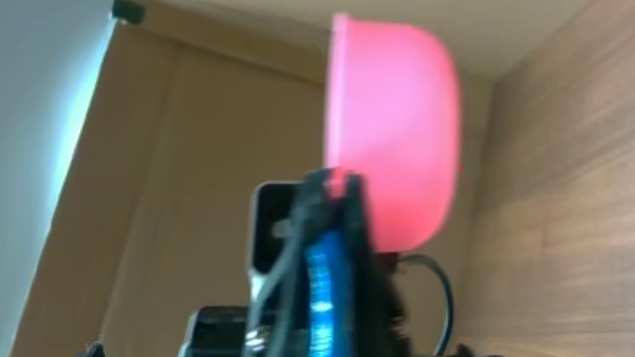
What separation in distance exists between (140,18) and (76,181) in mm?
329

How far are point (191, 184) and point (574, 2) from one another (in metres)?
0.68

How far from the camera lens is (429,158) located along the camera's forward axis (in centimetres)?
14.8

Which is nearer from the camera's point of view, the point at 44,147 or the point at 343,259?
the point at 343,259

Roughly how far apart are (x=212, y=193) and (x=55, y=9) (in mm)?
1692

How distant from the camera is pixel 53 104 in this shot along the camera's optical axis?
221.0 cm

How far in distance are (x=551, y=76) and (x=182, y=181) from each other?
2.108 feet

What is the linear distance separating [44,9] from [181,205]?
1697 mm

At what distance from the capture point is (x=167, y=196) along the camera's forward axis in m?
1.00

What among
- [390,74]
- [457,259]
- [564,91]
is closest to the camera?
[390,74]

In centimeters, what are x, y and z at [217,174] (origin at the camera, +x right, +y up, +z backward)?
(-18.0, 0.8, -101.8)

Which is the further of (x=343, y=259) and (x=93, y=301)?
(x=93, y=301)

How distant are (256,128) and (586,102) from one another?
54.5cm

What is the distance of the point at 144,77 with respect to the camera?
3.404 ft

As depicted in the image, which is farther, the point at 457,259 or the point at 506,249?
the point at 457,259

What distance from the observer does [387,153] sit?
0.14 meters

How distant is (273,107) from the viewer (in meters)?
1.06

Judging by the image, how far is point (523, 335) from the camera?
0.79 m

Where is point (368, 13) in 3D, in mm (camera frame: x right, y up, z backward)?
(89, 292, -1001)

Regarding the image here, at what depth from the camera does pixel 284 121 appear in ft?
3.45

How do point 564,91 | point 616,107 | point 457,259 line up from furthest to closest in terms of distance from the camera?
point 457,259
point 564,91
point 616,107

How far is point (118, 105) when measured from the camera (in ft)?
3.35

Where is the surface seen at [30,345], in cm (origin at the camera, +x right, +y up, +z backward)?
(-48.5, -28.3, -93.8)
